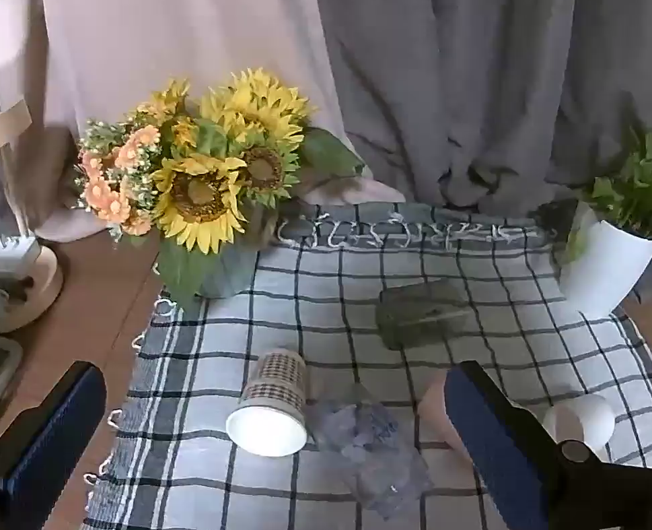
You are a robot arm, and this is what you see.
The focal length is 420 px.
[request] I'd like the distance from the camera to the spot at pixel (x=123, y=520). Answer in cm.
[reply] I'd say 29.8 centimetres.
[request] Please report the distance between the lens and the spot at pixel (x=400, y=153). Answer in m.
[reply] 0.624 metres, roughly.
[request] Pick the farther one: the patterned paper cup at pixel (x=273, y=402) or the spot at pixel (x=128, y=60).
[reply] The spot at pixel (x=128, y=60) is deeper.
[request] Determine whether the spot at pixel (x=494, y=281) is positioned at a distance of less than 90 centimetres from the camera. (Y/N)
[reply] Y
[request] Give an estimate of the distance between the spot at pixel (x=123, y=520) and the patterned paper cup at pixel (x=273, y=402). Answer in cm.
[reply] Straight line: 18.9 centimetres.
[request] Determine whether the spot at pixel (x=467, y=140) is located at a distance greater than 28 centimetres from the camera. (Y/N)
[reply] Y
